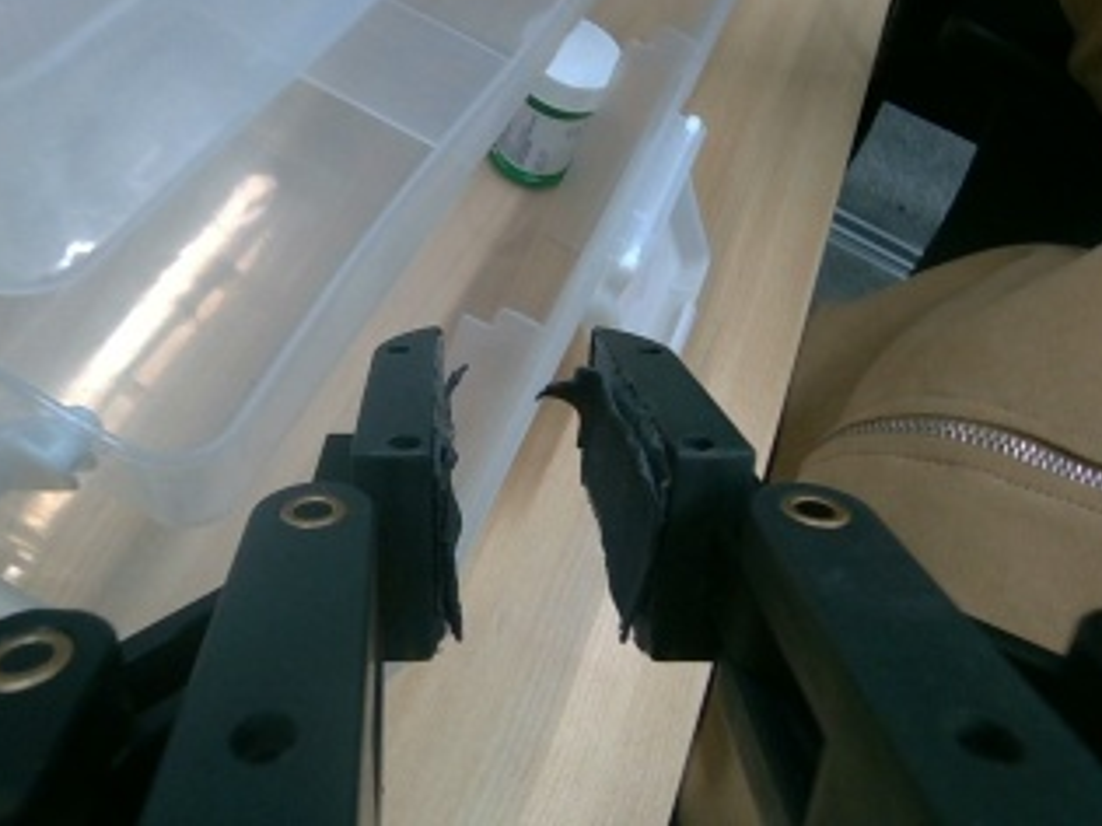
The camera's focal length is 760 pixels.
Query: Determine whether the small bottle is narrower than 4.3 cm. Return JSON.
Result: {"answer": true}
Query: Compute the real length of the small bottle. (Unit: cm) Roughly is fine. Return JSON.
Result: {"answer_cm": 6}
